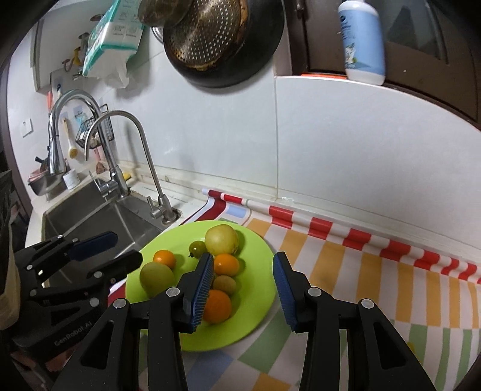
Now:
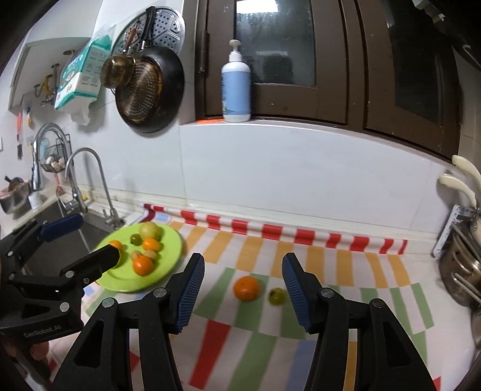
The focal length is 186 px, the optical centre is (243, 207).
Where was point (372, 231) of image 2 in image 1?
[479, 257]
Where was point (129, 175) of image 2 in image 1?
[187, 149]
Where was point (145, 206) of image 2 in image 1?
[210, 193]
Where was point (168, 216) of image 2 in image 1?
[246, 210]
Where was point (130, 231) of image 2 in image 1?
[188, 233]
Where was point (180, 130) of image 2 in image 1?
[277, 82]
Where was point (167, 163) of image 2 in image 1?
[252, 133]
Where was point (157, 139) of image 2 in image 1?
[234, 96]
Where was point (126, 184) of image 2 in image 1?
[181, 162]
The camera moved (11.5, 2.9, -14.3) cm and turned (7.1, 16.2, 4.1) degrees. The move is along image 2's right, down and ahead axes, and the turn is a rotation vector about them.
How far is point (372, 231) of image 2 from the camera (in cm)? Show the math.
Same point in image 1: (479, 257)
Lens distortion: too large to triangulate
Depth ≈ 35.5 cm
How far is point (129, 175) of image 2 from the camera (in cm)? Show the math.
Same point in image 1: (187, 149)
Lens distortion: too large to triangulate
Depth ≈ 49.2 cm
